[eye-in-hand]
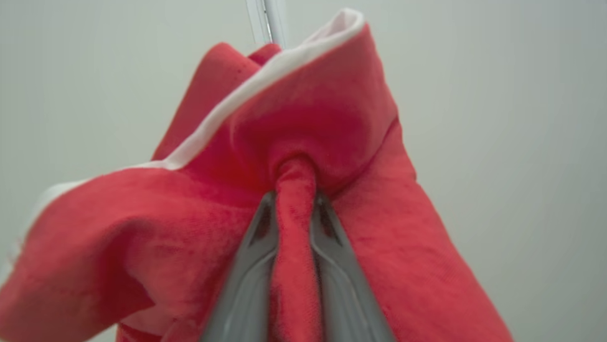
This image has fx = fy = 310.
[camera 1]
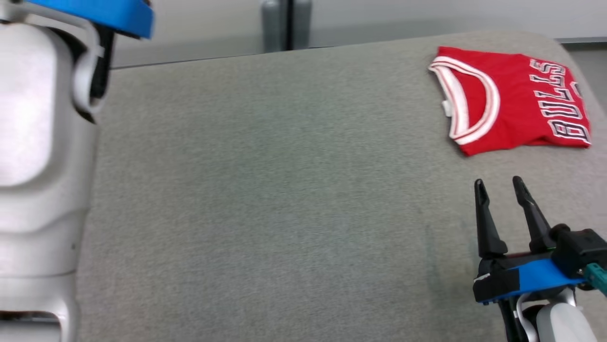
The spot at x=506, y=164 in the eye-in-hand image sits 0.63m from the camera.
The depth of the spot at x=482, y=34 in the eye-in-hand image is 0.62m.
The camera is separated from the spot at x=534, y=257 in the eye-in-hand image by 0.64m.
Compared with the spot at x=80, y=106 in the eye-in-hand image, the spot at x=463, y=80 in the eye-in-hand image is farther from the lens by 0.18m.
